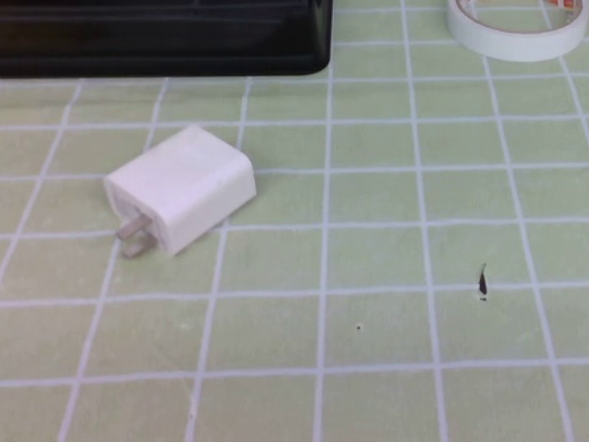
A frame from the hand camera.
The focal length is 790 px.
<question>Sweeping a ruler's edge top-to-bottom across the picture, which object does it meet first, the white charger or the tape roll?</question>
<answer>the tape roll</answer>
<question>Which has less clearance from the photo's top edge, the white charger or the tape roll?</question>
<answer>the tape roll</answer>
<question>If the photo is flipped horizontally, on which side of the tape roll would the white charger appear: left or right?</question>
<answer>right</answer>
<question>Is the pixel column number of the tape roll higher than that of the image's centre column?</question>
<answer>yes</answer>
